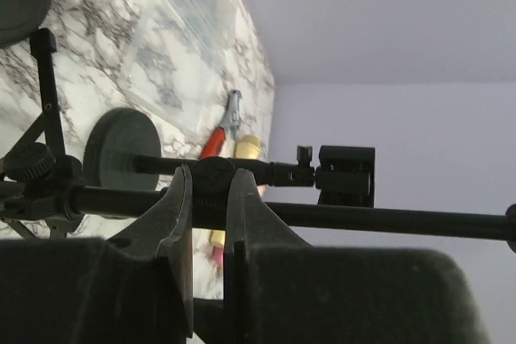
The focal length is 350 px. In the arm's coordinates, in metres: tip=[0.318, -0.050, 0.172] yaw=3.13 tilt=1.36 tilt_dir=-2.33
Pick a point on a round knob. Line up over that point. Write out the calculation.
Round knob: pixel (27, 164)
Going straight down, the gripper lands at: (49, 168)
Gap right in the image: about -0.010 m
Gap up in the image: about 0.004 m
Image right, in the arm's axes = (cos(yaw), sin(yaw)) = (cos(3.13), sin(3.13)) = (-1.000, 0.012)
Image up, in the arm's axes = (-sin(yaw), cos(yaw)) = (-0.012, -1.000)
Move = gap right * image right + gap up * image up = -0.010 * (-1.000, 0.012) + 0.004 * (-0.012, -1.000) = (0.010, -0.004) m
Target = tip + move = (0.318, -0.050) + (0.010, -0.004) = (0.328, -0.054) m
Distance to move = sqrt(0.010^2 + (-0.004)^2) = 0.011 m
Already lined up (within 0.02 m)? 0.011 < 0.02, so yes
